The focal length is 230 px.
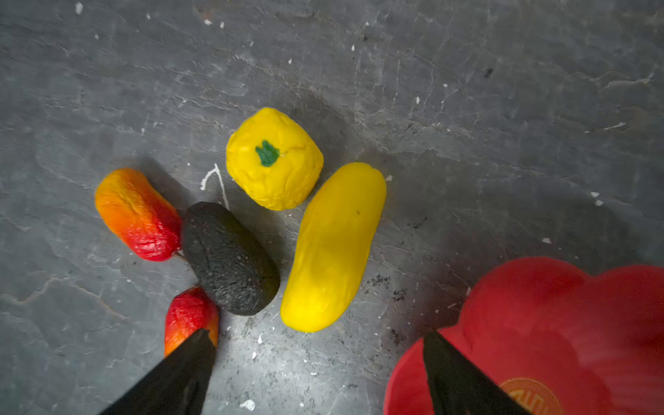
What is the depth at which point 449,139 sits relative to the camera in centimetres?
20.0

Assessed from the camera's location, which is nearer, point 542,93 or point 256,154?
point 256,154

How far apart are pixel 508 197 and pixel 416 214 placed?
3.11 inches

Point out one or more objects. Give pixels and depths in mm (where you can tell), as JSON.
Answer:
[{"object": "long smooth yellow fruit", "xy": [334, 247], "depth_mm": 150}, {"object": "fruit bowl", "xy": [538, 305]}, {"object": "bumpy yellow round fruit", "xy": [275, 158], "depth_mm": 145}]

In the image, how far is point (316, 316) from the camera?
0.152 m

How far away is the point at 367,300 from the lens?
19.7cm

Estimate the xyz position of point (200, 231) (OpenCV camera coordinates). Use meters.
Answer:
(-0.089, 0.018, 0.172)

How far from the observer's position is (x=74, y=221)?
0.698 feet

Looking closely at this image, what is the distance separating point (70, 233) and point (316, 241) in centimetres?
23.5

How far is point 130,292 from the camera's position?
0.208 meters

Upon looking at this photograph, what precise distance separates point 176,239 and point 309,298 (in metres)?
0.120

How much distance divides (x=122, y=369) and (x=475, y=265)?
318 millimetres

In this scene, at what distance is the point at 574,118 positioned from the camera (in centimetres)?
19.8

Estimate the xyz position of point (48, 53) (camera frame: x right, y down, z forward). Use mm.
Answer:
(-258, -136, 220)

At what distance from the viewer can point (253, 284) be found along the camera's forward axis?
0.165 meters

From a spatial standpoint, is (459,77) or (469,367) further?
(459,77)

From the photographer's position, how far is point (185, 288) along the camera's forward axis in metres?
0.207

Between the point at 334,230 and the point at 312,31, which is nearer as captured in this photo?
the point at 334,230
